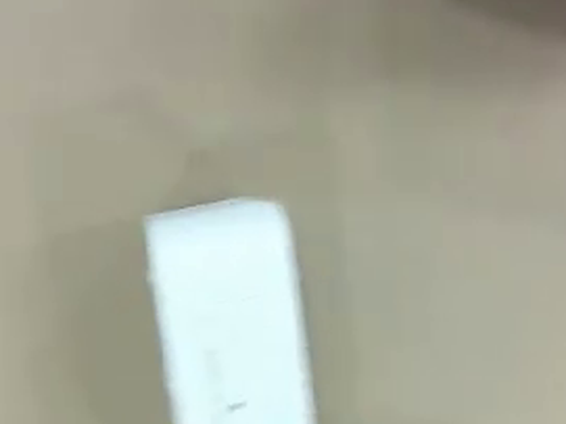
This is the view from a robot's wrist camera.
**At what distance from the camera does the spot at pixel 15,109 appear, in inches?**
That's 12.0 in.

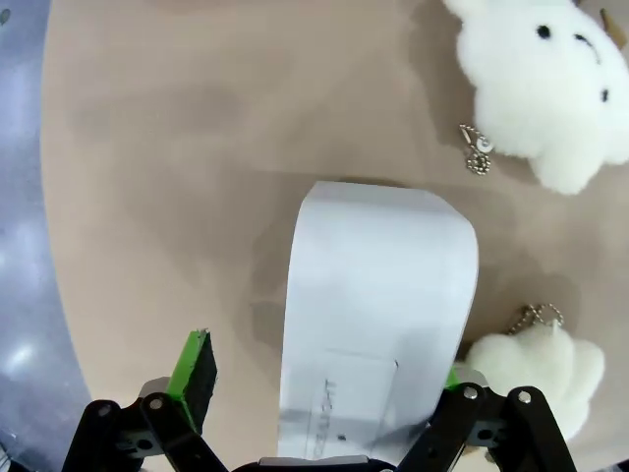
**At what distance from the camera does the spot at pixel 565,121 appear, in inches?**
That's 3.8 in.

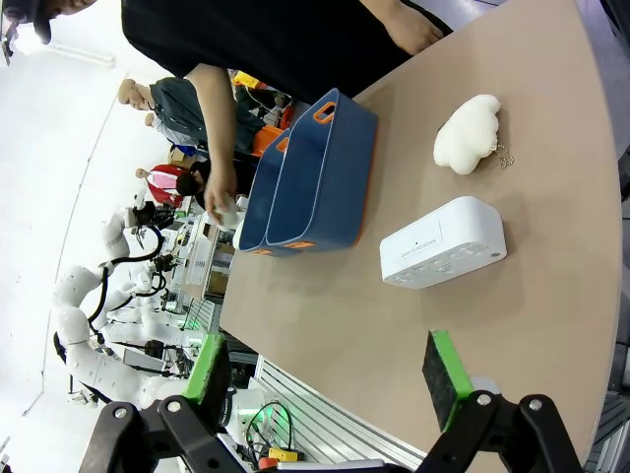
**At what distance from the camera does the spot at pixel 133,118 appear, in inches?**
That's 191.0 in.

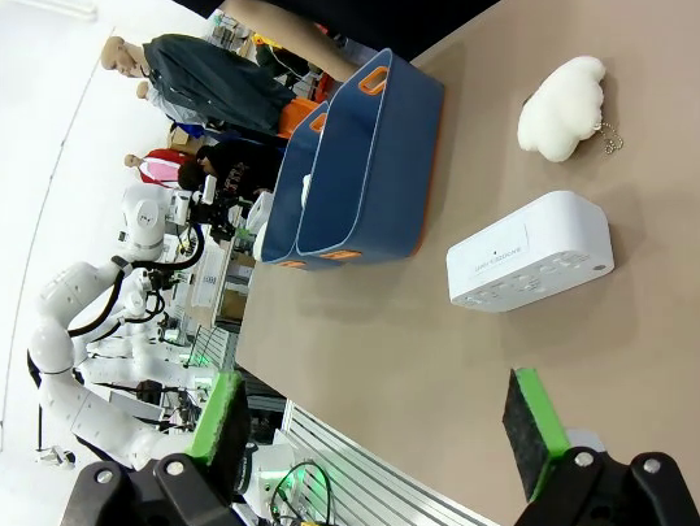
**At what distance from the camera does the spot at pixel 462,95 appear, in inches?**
That's 22.8 in.

